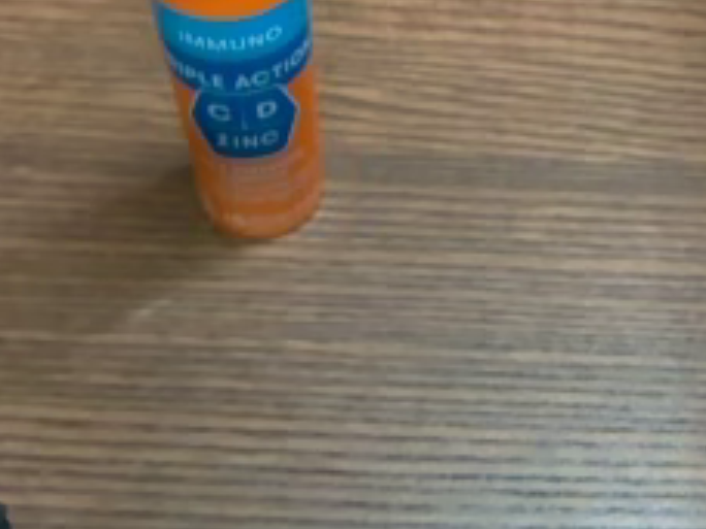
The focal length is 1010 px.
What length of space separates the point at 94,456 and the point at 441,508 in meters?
0.07

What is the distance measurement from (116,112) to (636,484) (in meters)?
0.14

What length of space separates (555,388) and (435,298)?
0.105 feet

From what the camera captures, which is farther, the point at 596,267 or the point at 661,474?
the point at 596,267

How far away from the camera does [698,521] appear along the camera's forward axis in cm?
19.1

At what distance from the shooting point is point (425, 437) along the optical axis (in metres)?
0.20

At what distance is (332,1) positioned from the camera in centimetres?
26.0

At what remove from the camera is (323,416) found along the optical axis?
204 millimetres

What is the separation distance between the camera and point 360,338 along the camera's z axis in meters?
0.21

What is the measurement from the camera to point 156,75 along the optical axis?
0.815 feet

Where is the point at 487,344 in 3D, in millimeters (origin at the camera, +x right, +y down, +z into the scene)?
(29, 17, 211)

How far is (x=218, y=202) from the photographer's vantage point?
0.707ft

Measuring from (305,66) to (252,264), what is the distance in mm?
52

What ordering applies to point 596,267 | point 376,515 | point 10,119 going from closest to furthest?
point 376,515, point 596,267, point 10,119

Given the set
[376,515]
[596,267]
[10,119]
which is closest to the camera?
[376,515]

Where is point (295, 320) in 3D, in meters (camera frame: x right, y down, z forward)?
(-0.011, 0.011, 0.215)

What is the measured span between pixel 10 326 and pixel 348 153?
0.264 feet

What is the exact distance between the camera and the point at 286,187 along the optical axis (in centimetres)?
21.1

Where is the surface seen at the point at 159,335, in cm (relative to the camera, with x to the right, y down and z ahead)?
(-3.9, 1.4, 21.4)

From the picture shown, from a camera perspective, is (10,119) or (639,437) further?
(10,119)

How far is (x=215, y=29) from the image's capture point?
0.17m
